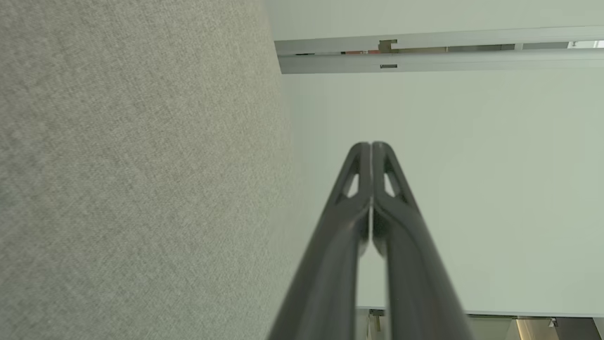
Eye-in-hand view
(1) Out of the spot at (550, 54) and the spot at (119, 74), which is closer in?
Solution: the spot at (119, 74)
(2) Out of the spot at (576, 177) and the spot at (136, 334), which is closer in?
Solution: the spot at (136, 334)
(3) Out of the spot at (95, 136) and the spot at (562, 234), which is closer in?
Solution: the spot at (95, 136)
(4) what is distance of the spot at (583, 234) to the camera
Solution: about 803 millimetres
(5) What's the distance between the spot at (95, 136) and the spot at (119, 74)?
Solution: about 34 millimetres
(6) Between the spot at (583, 234) and the spot at (576, 177), how far is it?
Solution: about 207 millimetres
(7) If you stretched a string from the spot at (136, 334) straight to the spot at (550, 54), how long would it be?
Solution: about 741 millimetres
